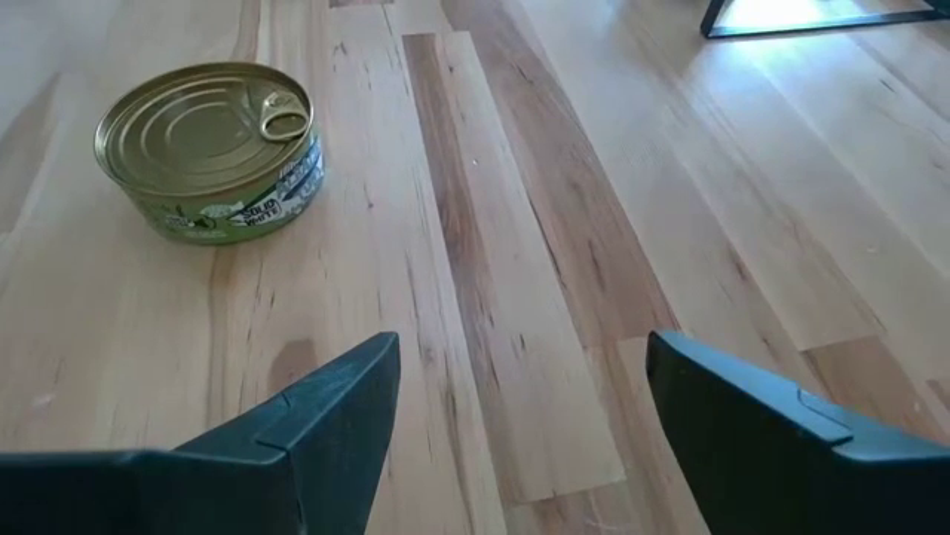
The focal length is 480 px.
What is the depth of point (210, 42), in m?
0.291
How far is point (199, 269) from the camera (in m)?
0.199
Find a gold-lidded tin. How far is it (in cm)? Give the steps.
Position in the image: (208, 149)
Edge pixels: (112, 179), (316, 128)
Size in the image = sqrt((316 - 112)^2 + (179 - 128)^2) = 210 px
True size: about 7.9 cm
Distance = focal length * true size / size in the image = 480 * 7.9 / 210 = 18.1 cm
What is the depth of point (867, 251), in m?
0.225
